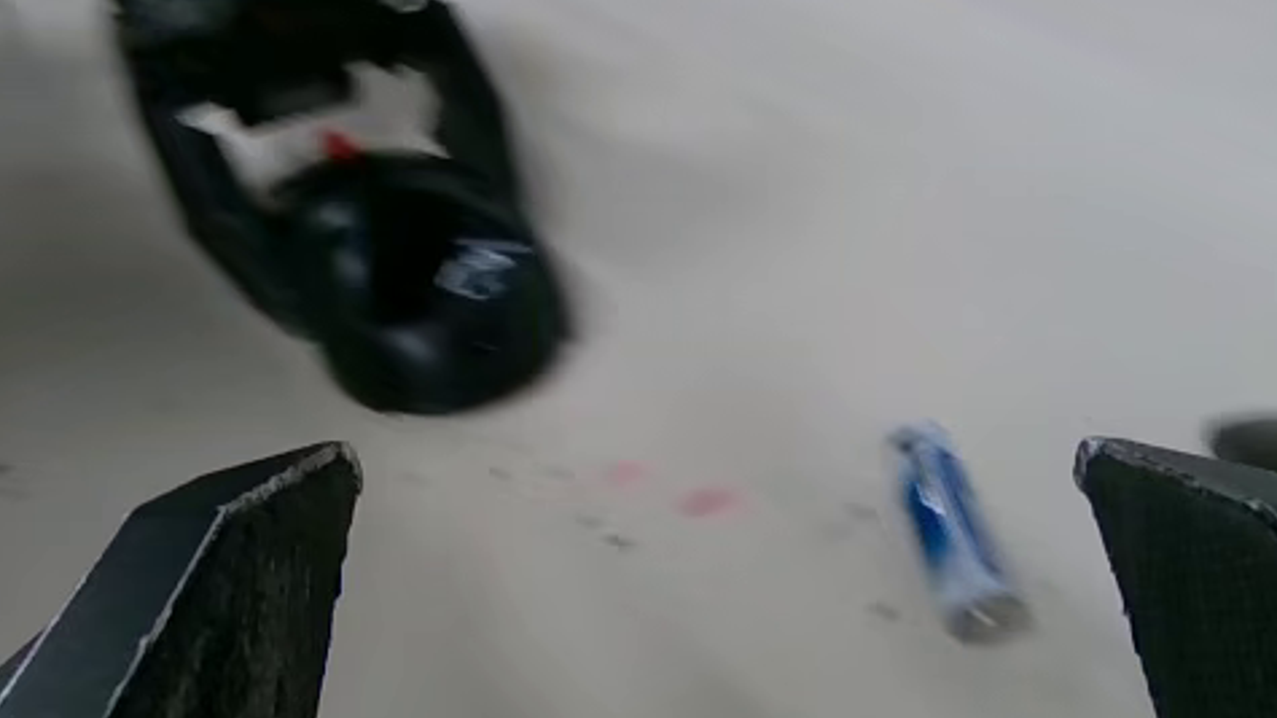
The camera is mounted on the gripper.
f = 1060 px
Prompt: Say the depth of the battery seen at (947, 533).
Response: About 20.0 cm

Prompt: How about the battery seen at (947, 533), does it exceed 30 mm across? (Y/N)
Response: N

